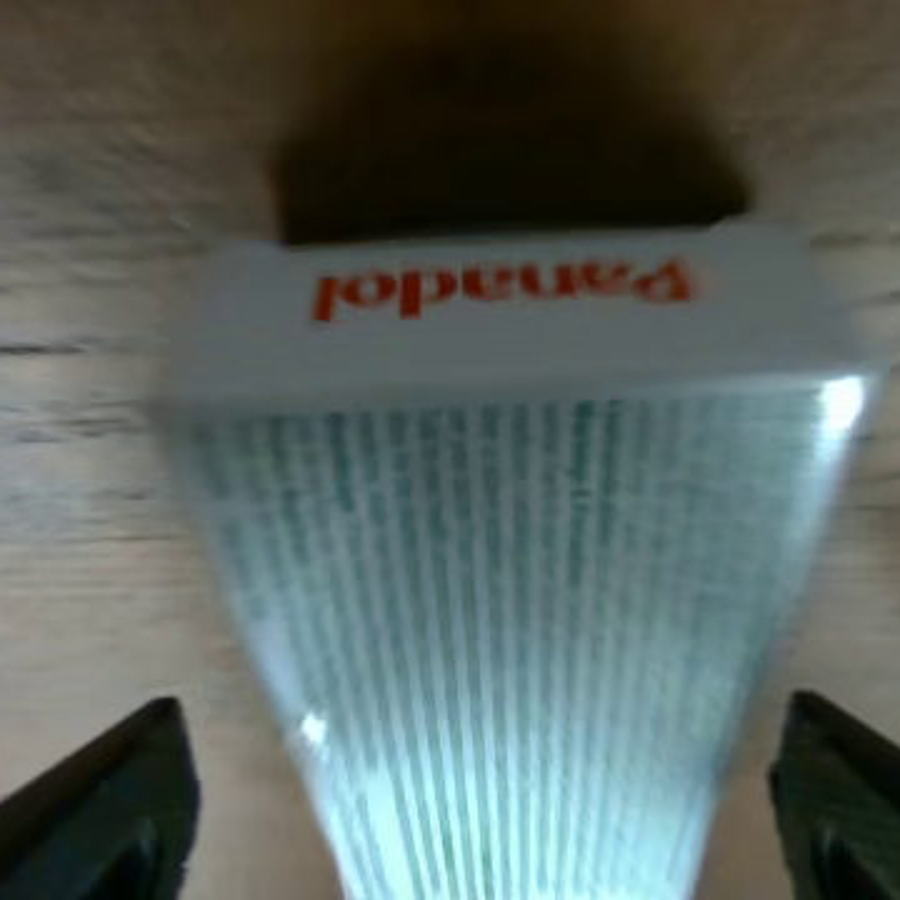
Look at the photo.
fingertips to the box at (x=508, y=433) (inches):
2.0
